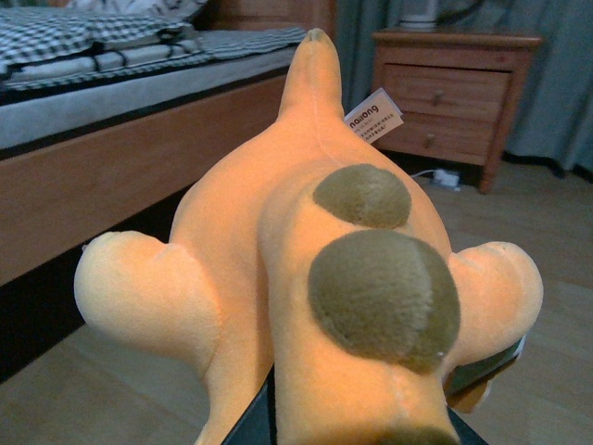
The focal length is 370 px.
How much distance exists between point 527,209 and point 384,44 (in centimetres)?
80.5

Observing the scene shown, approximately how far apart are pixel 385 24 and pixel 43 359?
70.37 inches

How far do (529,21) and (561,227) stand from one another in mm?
861

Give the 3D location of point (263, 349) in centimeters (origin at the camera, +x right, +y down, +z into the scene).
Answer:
(-1.0, 3.6, 10.7)

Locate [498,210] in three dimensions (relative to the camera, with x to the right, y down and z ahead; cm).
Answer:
(70.2, -5.4, 127.7)

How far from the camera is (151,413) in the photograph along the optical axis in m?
0.64

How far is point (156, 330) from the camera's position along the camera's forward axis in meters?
0.12

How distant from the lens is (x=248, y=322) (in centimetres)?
11.0

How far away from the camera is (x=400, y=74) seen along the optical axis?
1444 millimetres

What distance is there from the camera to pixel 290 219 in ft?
0.25

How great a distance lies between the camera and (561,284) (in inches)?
36.93

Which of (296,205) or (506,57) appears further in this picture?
(506,57)

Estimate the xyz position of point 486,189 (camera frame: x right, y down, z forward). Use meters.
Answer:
(0.734, -0.142, 1.415)

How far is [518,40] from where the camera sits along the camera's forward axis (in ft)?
3.95

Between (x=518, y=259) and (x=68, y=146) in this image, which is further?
(x=68, y=146)

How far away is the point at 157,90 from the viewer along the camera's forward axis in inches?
26.97

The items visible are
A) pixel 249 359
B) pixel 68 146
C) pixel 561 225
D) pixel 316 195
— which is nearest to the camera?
pixel 316 195

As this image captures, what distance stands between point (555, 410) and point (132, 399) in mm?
763

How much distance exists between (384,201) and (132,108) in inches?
27.32

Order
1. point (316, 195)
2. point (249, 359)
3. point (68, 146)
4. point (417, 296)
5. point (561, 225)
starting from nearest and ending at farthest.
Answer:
point (417, 296)
point (316, 195)
point (249, 359)
point (68, 146)
point (561, 225)

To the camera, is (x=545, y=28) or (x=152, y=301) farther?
(x=545, y=28)

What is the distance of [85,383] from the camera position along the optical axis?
0.70m
